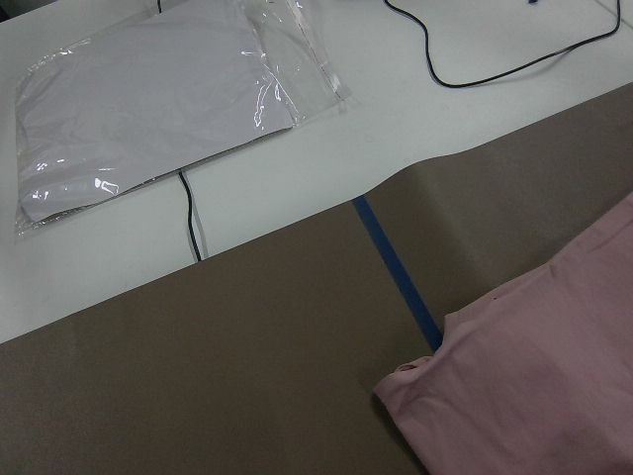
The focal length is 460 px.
Is it more than 40 cm from the camera to the surface at (x=101, y=125)? Answer: Yes.
If you stretched a string from the surface at (x=436, y=254) straight to the surface at (x=545, y=103), how long would it be? Answer: Close to 29.7 cm.
Depth of the surface at (x=545, y=103) from the viewer? Answer: That's 50.4 cm.
Estimate the distance from the camera to the surface at (x=75, y=455). Answer: Depth: 29.1 cm.
What's the range from the camera to the surface at (x=436, y=254)? Answer: Maybe 31.9 cm.
Tell which is farther away: the surface at (x=288, y=169) or the surface at (x=35, y=394). Answer: The surface at (x=288, y=169) is farther.
What is the distance between the camera and the surface at (x=235, y=435)? Answer: About 28.1 cm.
